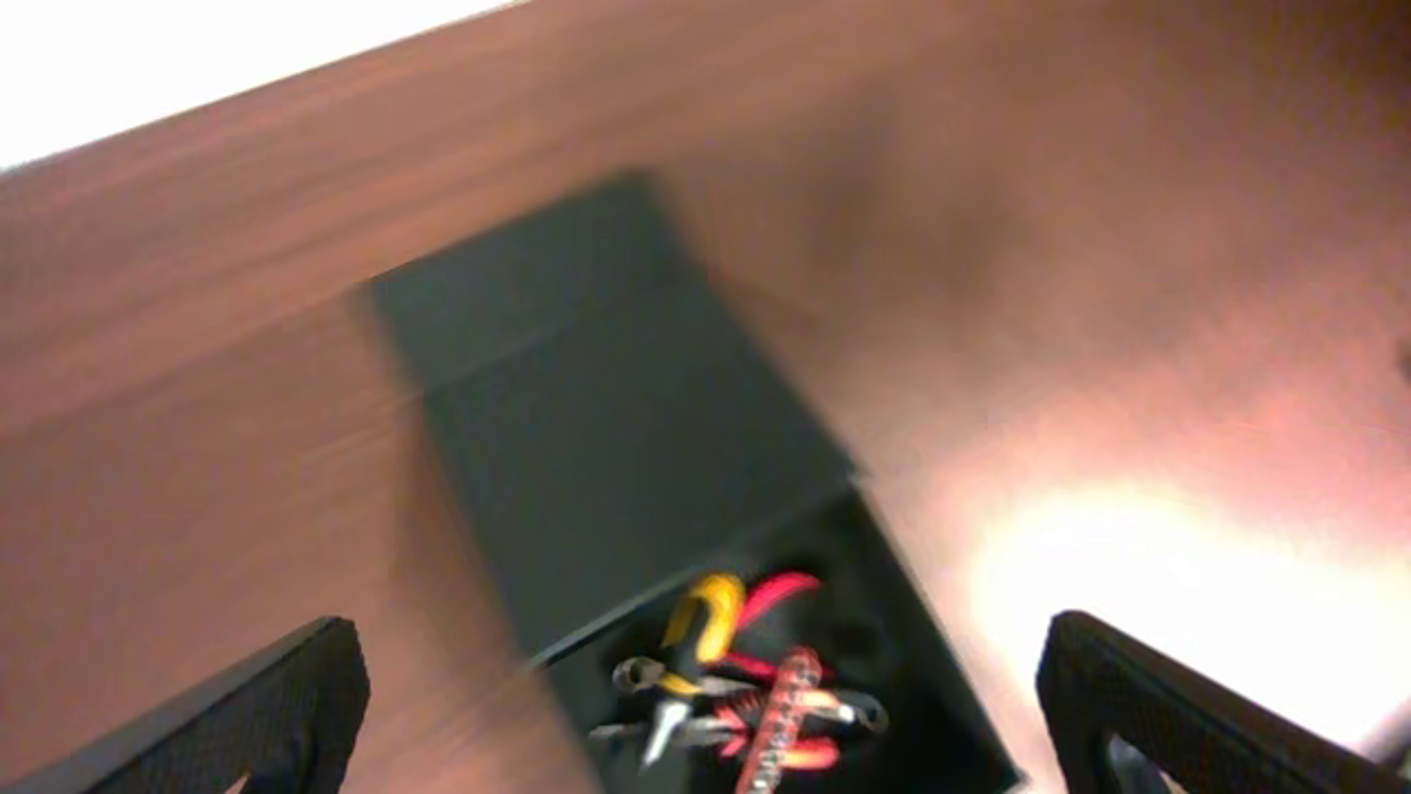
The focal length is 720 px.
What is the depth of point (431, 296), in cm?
44.3
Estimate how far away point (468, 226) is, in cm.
45.5
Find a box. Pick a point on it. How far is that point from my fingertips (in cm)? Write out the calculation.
Where the fingertips would meet: pixel (701, 652), depth ≈ 9.5 cm
Box: pixel (644, 464), depth ≈ 39.1 cm
Forward = object depth − fingertip depth = 39.1 − 9.5 = 29.6 cm
Right of the fingertips ≈ -3.4 cm
Down from the fingertips ≈ 0.2 cm
Total distance = √(forward² + right² + down²) = √(29.6² + (-3.4)² + 0.2²) = 29.8 cm
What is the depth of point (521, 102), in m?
0.475
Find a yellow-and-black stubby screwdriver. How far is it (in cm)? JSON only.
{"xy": [702, 620], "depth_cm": 40.2}
